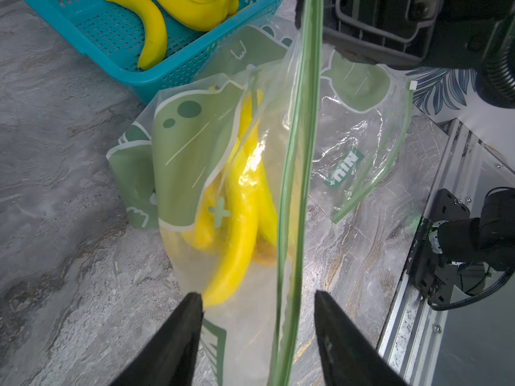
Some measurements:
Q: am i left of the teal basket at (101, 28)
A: Nope
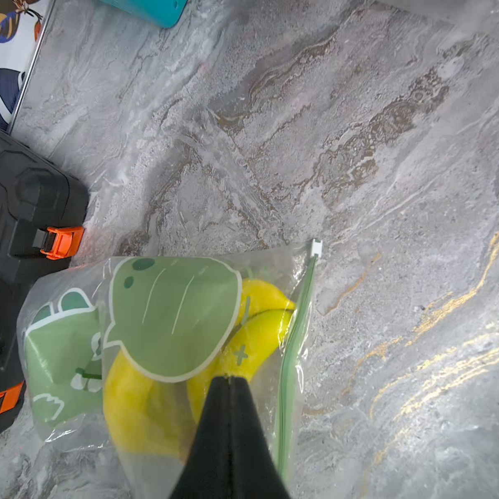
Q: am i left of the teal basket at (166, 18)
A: Nope
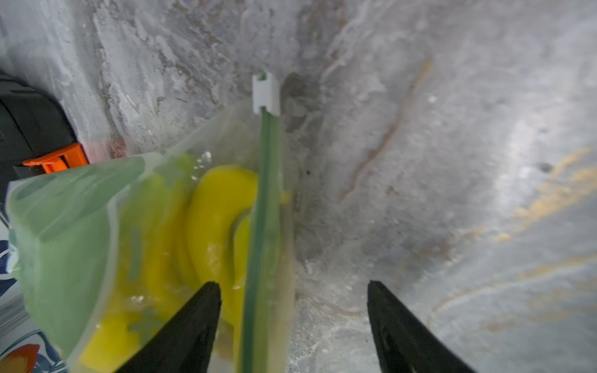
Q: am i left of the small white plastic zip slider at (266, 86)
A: Nope
